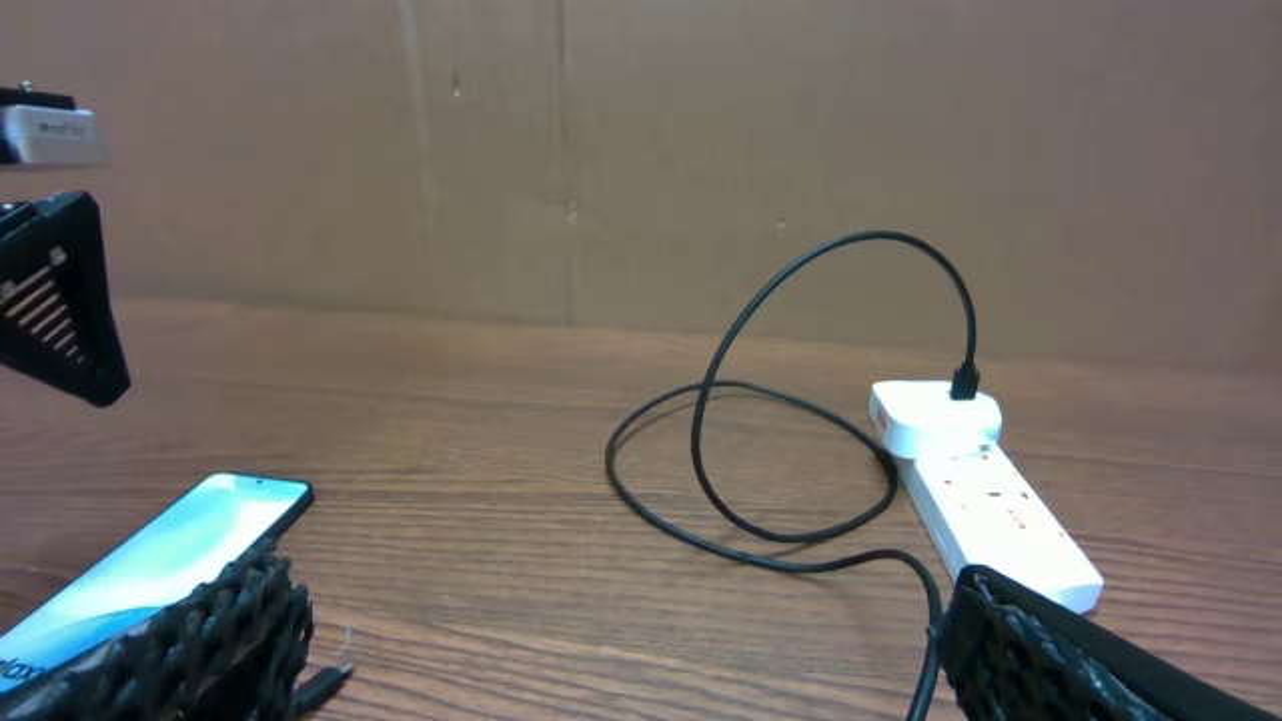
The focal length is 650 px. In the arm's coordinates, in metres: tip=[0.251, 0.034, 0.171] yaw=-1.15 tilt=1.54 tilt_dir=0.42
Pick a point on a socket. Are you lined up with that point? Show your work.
Socket: at (996, 507)
Going straight down, the gripper lands: below the image
Error right in the image ≈ 0.195 m
Error up in the image ≈ 0.211 m
Image right, in the arm's axes = (cos(yaw), sin(yaw)) = (cos(-1.15), sin(-1.15)) = (0.408, -0.913)
Image up, in the arm's axes = (-sin(yaw), cos(yaw)) = (0.913, 0.408)
Move = error right · image right + error up · image up = 0.195 · (0.408, -0.913) + 0.211 · (0.913, 0.408) = (0.272, -0.092) m
Goal = tip + move = (0.251, 0.034) + (0.272, -0.092) = (0.523, -0.058) m
Distance to move = √(0.272² + (-0.092)²) = 0.287 m
Lined up (within 0.02 m)? 0.287 ≥ 0.02, so no
